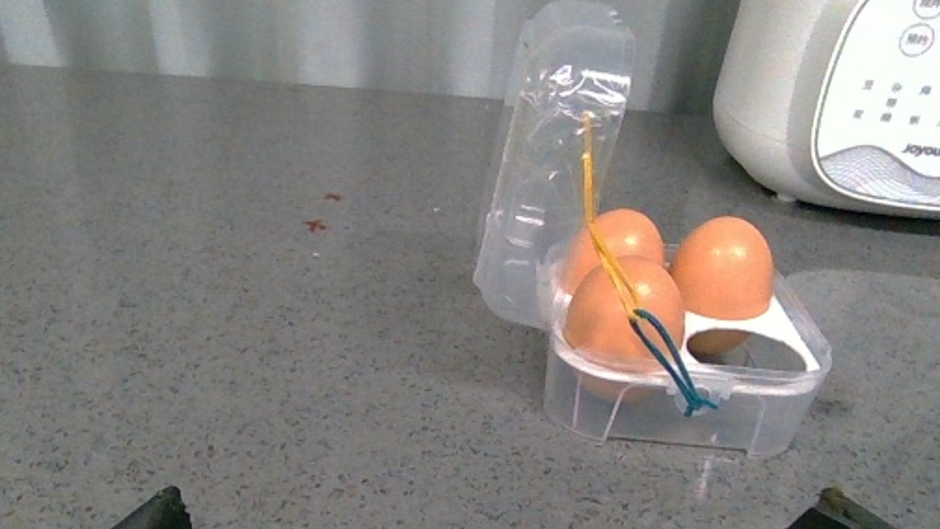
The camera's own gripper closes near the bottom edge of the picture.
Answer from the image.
<question>gripper axis vs the egg at (626, 231): inside 0.05 meters? True or false?</question>
<answer>false</answer>
<question>Figure out whether the appliance at (870, 82) lies left or right of the hand.</question>
<answer>right</answer>
<question>Is the gripper going to be short of the egg at (626, 231) even after moving 0.09 meters in the direction it points? True or false?</question>
<answer>true</answer>
<question>How far does the camera sit from the appliance at (870, 82)? Measure in m. Leave out the unit.</question>
<answer>0.419</answer>
